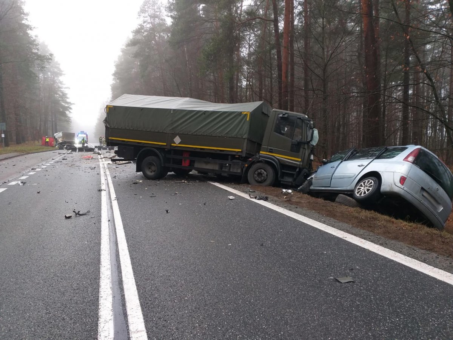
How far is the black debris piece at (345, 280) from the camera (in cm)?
325.6
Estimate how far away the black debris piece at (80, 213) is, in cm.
626.6
